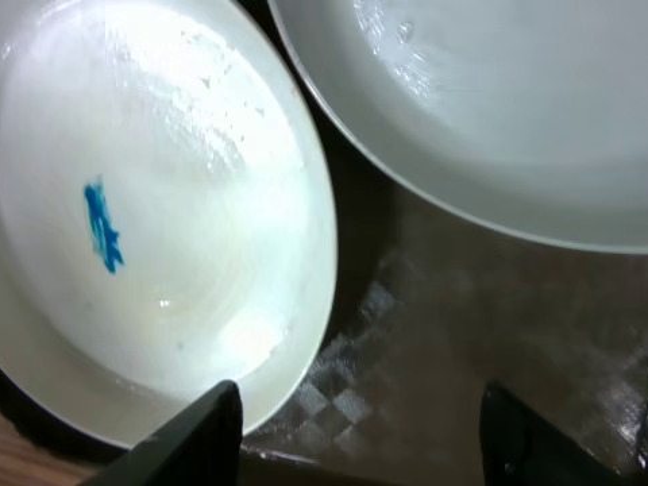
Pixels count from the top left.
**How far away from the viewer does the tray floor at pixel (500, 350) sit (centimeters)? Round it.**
15

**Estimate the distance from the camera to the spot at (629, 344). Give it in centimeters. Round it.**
13

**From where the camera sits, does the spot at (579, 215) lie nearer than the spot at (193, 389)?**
Yep.

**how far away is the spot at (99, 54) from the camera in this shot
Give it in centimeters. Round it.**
17

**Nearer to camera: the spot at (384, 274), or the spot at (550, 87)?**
spot at (550, 87)

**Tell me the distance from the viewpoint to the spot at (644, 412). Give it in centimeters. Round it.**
13

